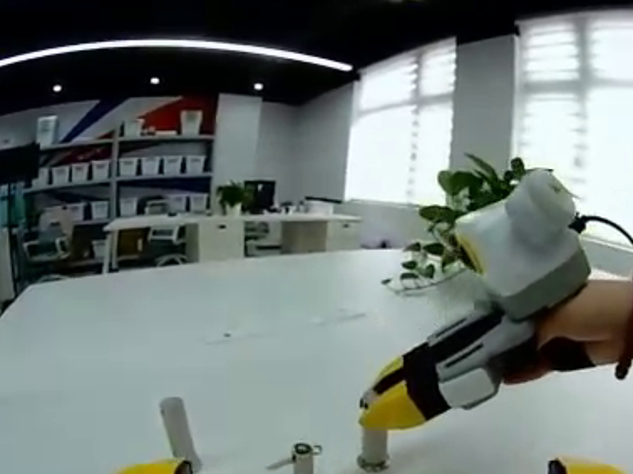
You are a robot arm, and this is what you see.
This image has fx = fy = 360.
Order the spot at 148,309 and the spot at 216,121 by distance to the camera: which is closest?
The spot at 148,309.
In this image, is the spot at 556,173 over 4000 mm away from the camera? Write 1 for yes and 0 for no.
0
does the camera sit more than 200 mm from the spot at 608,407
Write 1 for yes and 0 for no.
1
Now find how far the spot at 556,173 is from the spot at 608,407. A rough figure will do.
2464 mm.
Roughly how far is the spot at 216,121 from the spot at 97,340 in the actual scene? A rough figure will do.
5344 mm.
